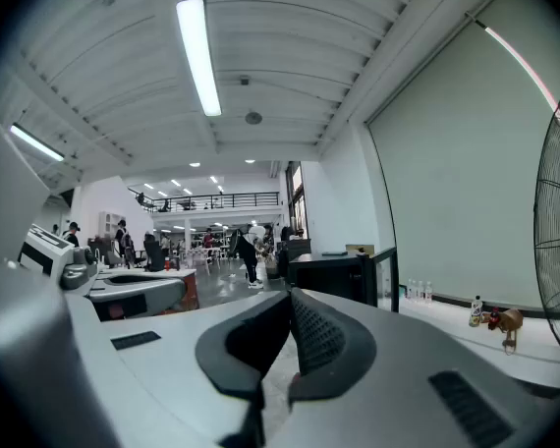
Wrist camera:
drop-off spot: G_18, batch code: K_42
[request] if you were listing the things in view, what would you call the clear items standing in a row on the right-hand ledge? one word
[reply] bottles
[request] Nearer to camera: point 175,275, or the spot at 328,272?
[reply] The spot at 328,272, by the look of it.
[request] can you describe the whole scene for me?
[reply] it's a big indoor space with a white ceiling, long lights and an upper level with a railing at the back. several people are standing around in the distance, and there's a pale ledge with bottles and a few small things on the right. a grey gripper with black fingers fills the front of the view.
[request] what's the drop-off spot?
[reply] G_18
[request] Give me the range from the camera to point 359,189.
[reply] It's 1.77 metres away.
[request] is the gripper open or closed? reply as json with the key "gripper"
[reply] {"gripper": "closed"}
